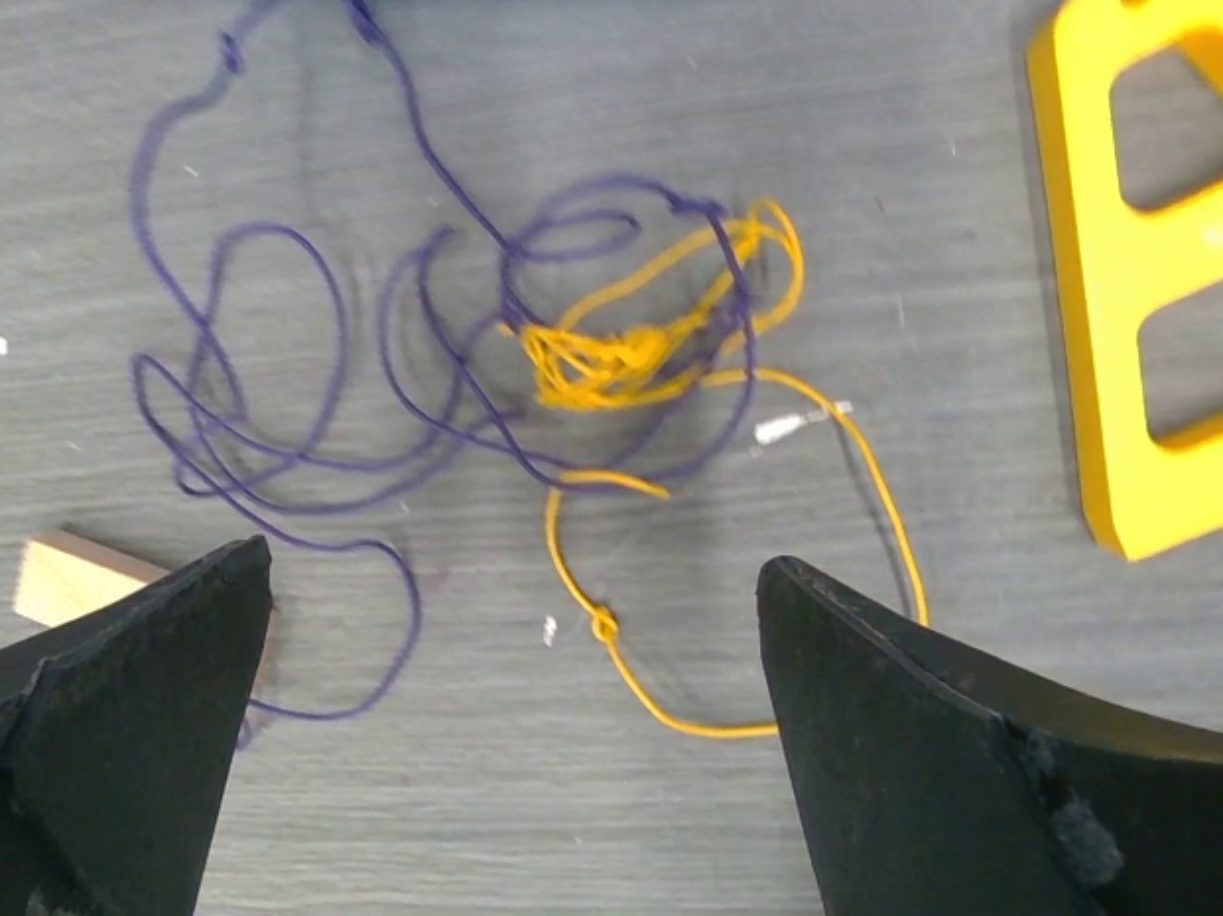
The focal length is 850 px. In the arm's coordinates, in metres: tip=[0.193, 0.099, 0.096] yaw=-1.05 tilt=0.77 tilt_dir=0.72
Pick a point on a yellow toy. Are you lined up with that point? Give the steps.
Yellow toy: at (1180, 483)
Spot straight below the gripper: (576, 495)
Offset right in the picture ≈ 0.144 m
Offset up in the picture ≈ 0.010 m
Picture right, in the arm's axes = (cos(yaw), sin(yaw)) = (cos(-1.05), sin(-1.05)) = (0.498, -0.867)
Picture up, in the arm's axes = (-sin(yaw), cos(yaw)) = (0.867, 0.498)
Move = offset right × picture right + offset up × picture up = 0.144 × (0.498, -0.867) + 0.010 × (0.867, 0.498) = (0.080, -0.120) m
New position = tip + move = (0.193, 0.099) + (0.080, -0.120) = (0.273, -0.021) m
Length of the move = √(0.080² + (-0.120)²) = 0.144 m
Lined up (within 0.02 m)? 0.144 ≥ 0.02, so no
